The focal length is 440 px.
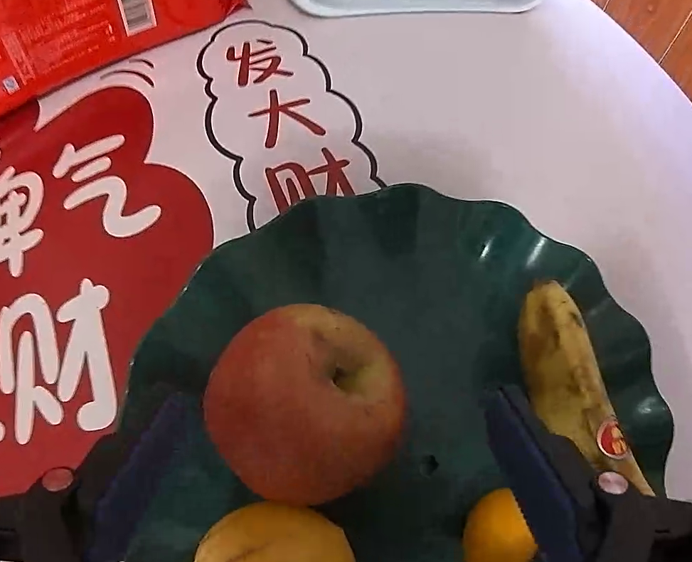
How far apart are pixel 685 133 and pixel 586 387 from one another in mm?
309

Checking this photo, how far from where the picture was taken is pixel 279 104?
0.243m

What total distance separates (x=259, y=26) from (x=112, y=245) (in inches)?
7.61

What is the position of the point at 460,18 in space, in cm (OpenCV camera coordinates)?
(9.6, -21.6, 30.5)

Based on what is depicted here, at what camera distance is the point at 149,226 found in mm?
203

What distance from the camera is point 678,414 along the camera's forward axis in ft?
0.616

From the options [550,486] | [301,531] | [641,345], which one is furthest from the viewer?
[641,345]

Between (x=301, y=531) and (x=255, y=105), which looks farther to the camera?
(x=255, y=105)

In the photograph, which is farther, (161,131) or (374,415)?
(161,131)

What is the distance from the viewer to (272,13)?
0.284 m

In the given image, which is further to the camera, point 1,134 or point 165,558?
point 1,134

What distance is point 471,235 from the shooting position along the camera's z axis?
0.191 metres

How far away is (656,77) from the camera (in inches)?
12.58

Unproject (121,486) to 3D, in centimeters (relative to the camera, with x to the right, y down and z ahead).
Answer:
(-4.5, 4.2, 7.3)

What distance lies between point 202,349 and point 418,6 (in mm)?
301

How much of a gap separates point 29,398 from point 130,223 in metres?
0.103

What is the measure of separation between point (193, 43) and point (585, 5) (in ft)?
1.348

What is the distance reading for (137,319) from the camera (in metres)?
0.183

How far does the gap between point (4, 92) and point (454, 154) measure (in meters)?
0.298

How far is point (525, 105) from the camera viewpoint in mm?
267

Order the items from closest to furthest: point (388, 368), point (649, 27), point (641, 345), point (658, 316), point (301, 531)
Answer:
point (301, 531) → point (388, 368) → point (641, 345) → point (658, 316) → point (649, 27)

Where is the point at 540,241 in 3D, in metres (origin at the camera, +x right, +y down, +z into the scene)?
(0.090, -0.018, 0.188)

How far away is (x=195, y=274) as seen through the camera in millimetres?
165
